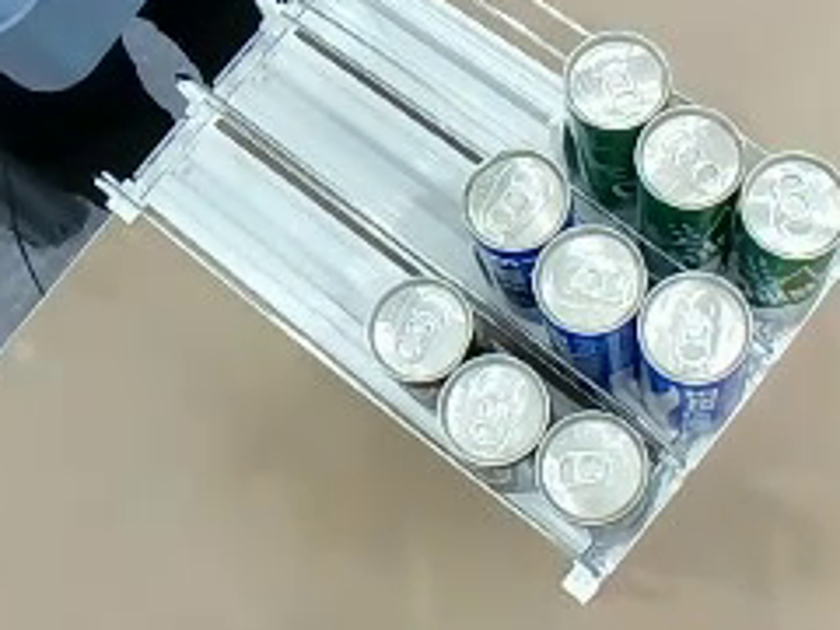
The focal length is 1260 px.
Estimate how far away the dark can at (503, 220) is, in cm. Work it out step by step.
Actual span ≈ 4.4 cm
Opposite edges: (462, 204), (550, 239)
Span in the image = √((550 − 462)² + (239 − 204)²) = 95 px
Distance = focal length × actual span ÷ span in the image = 1260 × 4.4 ÷ 95 = 58.4 cm
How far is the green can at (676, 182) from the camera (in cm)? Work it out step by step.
Actual span ≈ 4.5 cm
Opposite edges: (640, 170), (733, 201)
Span in the image = √((733 − 640)² + (201 − 170)²) = 98 px
Distance = focal length × actual span ÷ span in the image = 1260 × 4.5 ÷ 98 = 57.9 cm
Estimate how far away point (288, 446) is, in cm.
72.3
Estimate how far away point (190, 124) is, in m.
0.783
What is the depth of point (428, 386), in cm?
59.1
